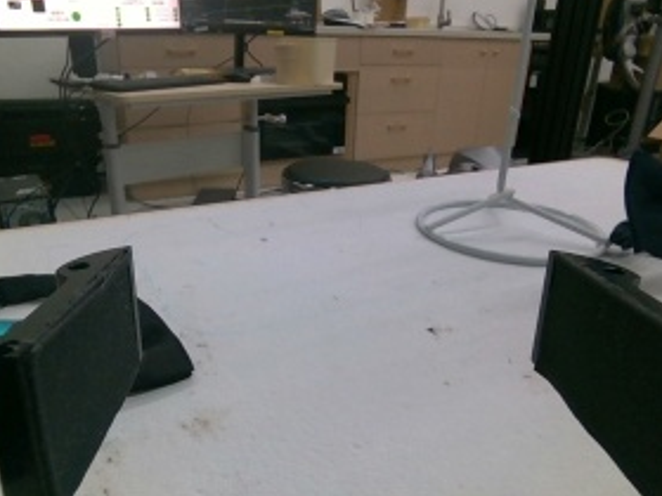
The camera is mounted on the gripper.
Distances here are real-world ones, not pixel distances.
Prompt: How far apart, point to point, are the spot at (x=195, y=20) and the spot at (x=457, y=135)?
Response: roughly 1.97 m

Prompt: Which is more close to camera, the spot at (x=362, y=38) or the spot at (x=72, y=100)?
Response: The spot at (x=72, y=100) is the nearer one.

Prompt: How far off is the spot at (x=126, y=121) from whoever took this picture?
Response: 2.38 m.

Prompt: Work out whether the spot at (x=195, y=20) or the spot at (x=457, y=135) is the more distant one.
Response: I think the spot at (x=457, y=135).

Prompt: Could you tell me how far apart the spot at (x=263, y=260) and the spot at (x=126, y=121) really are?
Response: roughly 2.33 m

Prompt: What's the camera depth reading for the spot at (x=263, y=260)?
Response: Roughly 0.34 m.

